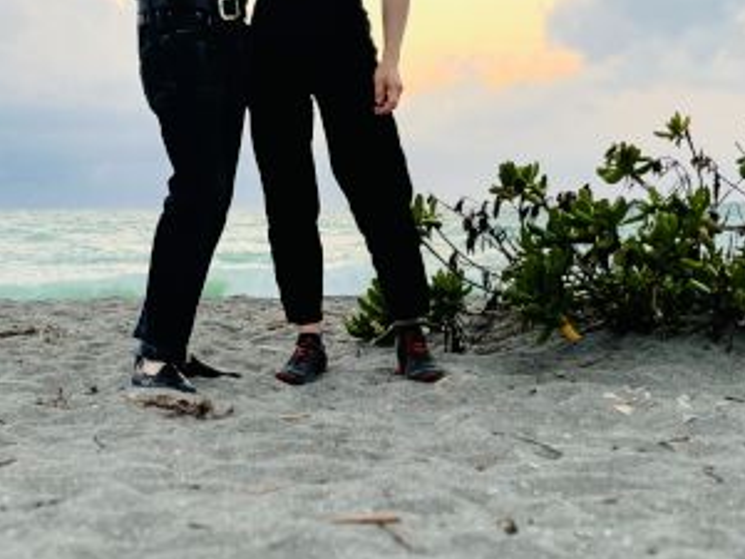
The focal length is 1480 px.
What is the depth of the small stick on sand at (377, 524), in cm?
326.7
